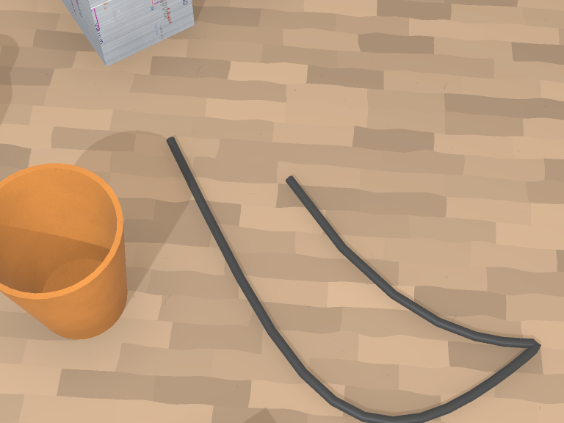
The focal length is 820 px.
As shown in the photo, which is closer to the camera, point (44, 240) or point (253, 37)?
point (44, 240)

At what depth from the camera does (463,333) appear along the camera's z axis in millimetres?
467

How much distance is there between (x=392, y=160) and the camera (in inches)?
20.67

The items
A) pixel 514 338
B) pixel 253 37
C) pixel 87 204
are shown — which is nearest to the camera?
pixel 87 204

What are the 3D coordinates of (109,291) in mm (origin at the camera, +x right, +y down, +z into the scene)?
(-88, 41, 420)

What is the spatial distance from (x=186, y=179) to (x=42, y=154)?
0.095 m

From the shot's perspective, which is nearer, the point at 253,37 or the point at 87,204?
the point at 87,204

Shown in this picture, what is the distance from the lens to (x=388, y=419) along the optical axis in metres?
0.442

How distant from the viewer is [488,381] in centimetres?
45.3

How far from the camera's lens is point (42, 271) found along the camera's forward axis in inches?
18.51

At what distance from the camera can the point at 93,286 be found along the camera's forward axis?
39.5 cm

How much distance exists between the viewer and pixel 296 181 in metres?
0.511

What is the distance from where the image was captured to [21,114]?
536 mm

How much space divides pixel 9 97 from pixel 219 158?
14.8 cm

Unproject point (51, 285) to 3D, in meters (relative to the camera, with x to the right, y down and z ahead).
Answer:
(-0.134, 0.043, 0.476)

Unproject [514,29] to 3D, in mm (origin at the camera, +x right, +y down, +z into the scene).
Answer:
(163, -128, 577)

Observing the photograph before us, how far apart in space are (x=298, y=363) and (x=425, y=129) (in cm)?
18.1

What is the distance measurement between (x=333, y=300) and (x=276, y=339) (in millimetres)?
42

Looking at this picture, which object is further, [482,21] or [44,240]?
[482,21]

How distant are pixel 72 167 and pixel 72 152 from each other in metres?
0.113

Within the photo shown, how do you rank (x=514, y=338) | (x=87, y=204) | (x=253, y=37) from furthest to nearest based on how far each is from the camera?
1. (x=253, y=37)
2. (x=514, y=338)
3. (x=87, y=204)

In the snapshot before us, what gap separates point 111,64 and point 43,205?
0.153m

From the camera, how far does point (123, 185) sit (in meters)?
0.513
